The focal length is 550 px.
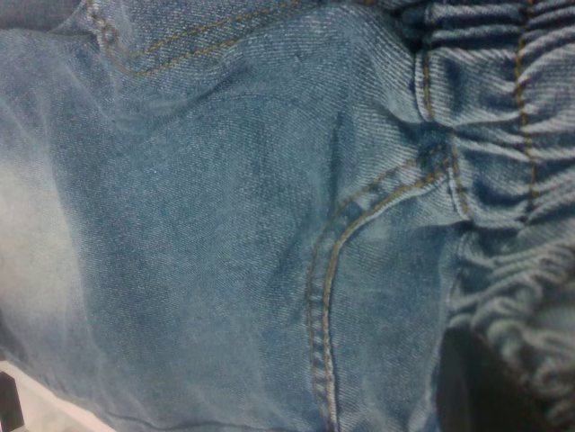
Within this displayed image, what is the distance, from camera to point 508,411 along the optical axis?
9.0cm

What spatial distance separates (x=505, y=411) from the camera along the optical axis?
0.090 m

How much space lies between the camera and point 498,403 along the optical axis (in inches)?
3.63

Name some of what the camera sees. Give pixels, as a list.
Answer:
- ruffled waistband [512, 134]

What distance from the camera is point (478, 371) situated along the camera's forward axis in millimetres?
104

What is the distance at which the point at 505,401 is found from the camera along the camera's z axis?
9.3 cm
